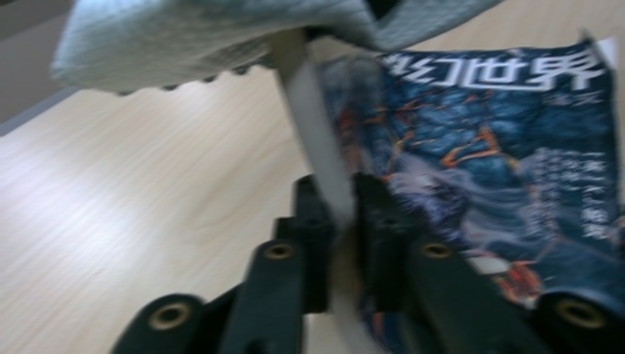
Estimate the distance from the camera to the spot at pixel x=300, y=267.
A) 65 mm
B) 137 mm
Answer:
A) 65 mm
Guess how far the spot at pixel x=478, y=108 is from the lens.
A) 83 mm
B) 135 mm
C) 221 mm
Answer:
C) 221 mm
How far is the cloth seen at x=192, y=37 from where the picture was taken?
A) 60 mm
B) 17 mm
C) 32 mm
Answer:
A) 60 mm
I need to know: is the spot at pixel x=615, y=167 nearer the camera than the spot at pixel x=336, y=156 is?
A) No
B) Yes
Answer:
A) No
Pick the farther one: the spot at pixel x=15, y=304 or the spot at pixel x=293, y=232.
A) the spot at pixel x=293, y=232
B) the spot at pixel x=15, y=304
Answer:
B) the spot at pixel x=15, y=304
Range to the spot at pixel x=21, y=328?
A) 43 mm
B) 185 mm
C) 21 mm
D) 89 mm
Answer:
B) 185 mm
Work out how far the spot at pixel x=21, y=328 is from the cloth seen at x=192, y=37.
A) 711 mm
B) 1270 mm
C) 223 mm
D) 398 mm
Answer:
C) 223 mm
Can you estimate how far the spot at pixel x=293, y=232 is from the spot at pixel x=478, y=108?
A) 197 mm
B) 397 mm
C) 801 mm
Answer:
A) 197 mm
